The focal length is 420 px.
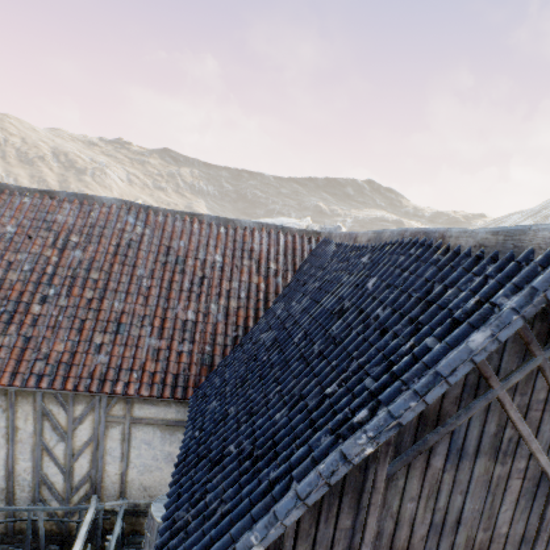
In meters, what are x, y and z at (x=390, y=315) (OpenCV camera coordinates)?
(1.08, 0.39, 3.86)

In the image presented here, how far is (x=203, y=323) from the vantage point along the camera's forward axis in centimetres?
789

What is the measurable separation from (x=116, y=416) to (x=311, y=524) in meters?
4.85

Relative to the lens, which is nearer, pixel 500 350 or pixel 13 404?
pixel 500 350

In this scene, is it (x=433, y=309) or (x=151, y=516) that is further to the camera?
(x=151, y=516)

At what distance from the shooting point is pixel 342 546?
313 cm

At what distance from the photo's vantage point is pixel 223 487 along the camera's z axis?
11.4ft

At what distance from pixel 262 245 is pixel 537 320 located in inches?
264

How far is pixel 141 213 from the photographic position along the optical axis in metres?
9.28

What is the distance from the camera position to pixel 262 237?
9.49m

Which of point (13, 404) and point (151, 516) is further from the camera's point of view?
point (13, 404)

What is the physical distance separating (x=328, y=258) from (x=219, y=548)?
5629mm

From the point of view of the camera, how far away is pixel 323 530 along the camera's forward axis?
10.2ft

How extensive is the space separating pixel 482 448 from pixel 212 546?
2239 millimetres

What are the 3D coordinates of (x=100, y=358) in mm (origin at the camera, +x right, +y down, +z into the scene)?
(-2895, 1423, 7025)

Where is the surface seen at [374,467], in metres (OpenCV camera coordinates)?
(0.78, 1.51, 3.09)

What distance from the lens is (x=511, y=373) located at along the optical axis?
3121 millimetres

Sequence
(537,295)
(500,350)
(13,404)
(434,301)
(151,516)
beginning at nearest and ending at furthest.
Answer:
(537,295) < (500,350) < (434,301) < (151,516) < (13,404)

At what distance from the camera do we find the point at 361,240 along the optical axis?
6.86 m

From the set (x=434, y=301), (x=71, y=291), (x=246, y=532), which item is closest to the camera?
(x=246, y=532)

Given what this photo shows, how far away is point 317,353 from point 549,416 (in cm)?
216

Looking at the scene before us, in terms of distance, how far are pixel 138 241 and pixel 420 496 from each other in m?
7.33

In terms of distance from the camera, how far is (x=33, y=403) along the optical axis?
6.76 m
